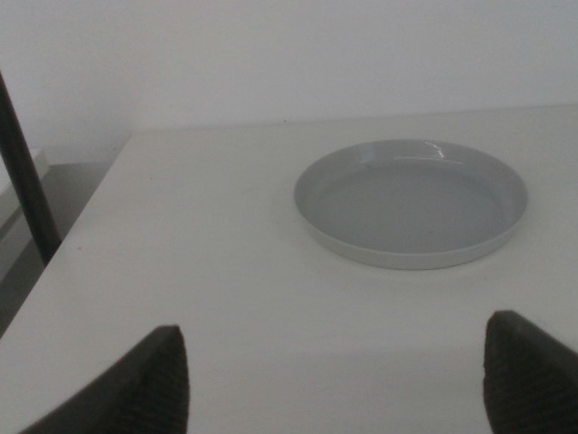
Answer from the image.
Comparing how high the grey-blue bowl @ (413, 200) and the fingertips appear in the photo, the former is higher.
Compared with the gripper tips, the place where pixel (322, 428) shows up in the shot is lower.
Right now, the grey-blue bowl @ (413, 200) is 36 centimeters from the gripper tips.
